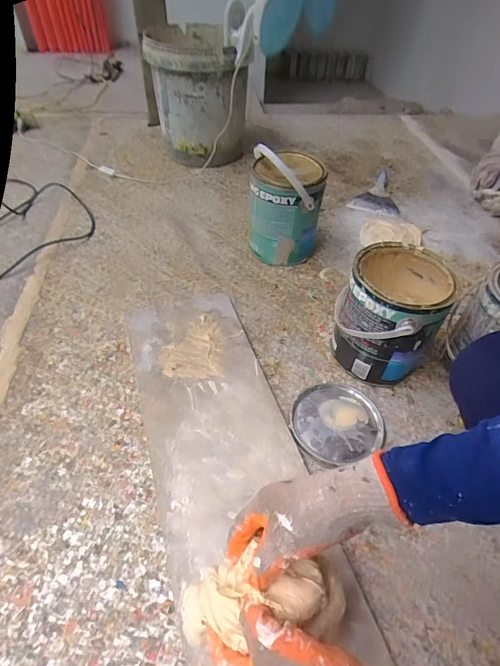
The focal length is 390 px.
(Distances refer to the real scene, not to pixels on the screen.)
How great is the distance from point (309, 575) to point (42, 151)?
1.413 meters

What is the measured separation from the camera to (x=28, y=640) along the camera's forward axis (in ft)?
1.437

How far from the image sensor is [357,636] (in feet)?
1.420

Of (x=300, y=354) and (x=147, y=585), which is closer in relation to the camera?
(x=147, y=585)

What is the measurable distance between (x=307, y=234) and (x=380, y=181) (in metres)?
0.484

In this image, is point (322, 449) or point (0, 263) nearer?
point (322, 449)

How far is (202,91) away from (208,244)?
0.460 meters

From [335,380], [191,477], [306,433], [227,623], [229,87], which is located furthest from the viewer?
[229,87]

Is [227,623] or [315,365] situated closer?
[227,623]

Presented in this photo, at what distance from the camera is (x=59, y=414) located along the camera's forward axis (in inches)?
24.85

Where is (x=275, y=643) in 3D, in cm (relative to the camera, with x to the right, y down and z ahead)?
(2.0, 24.3, 30.5)

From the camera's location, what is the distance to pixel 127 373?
689 mm

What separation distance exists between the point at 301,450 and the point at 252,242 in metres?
0.510

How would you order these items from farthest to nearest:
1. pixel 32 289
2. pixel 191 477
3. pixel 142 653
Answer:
pixel 32 289
pixel 191 477
pixel 142 653

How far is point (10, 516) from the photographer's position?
1.722ft

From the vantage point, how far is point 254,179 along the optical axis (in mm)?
800

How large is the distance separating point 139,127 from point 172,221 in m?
0.664

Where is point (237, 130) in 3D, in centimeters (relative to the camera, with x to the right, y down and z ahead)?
(-3.8, -62.8, 120.8)

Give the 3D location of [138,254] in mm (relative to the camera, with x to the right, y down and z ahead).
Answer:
(-265, -186, 925)

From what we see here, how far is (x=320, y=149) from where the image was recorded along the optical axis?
1.384 m

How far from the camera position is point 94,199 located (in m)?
1.074

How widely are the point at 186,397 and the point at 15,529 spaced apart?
0.288m

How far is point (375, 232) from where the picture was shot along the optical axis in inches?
39.59
